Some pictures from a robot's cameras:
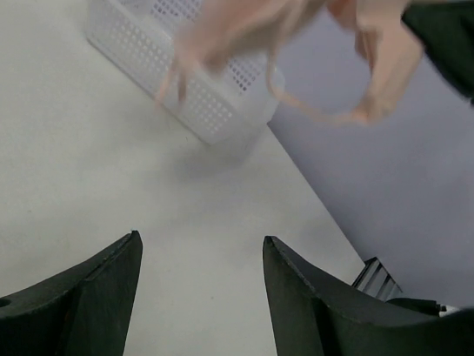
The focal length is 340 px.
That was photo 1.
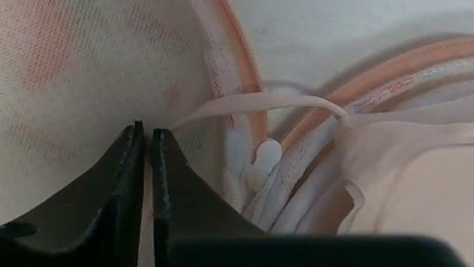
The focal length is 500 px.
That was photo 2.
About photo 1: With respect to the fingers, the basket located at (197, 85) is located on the left.
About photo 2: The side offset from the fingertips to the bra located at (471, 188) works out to ten centimetres right.
